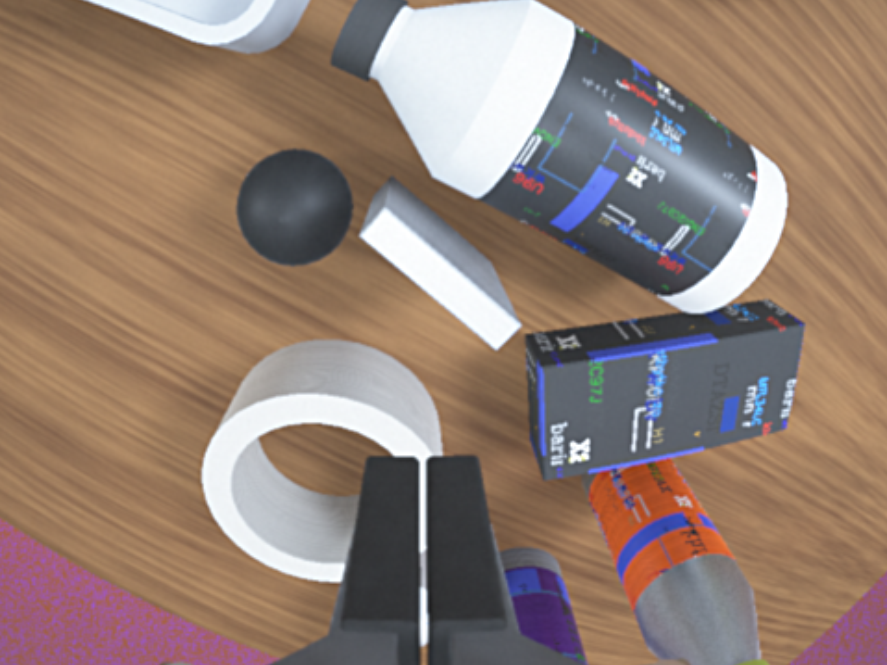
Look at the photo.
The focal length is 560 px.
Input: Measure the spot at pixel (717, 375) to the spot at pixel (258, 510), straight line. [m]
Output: 0.21 metres
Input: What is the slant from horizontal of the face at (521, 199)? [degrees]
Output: 51 degrees
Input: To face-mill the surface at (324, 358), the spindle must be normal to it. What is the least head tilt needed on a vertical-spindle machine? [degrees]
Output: 90 degrees
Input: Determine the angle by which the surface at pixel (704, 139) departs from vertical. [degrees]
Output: 53 degrees
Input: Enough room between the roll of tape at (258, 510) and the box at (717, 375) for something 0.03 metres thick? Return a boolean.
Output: true
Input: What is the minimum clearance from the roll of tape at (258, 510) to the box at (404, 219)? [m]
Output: 0.05 metres
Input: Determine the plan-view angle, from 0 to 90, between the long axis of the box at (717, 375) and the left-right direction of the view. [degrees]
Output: 6 degrees
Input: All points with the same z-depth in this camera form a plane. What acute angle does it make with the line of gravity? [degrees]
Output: 66 degrees
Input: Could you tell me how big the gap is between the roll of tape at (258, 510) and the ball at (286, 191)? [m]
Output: 0.04 metres
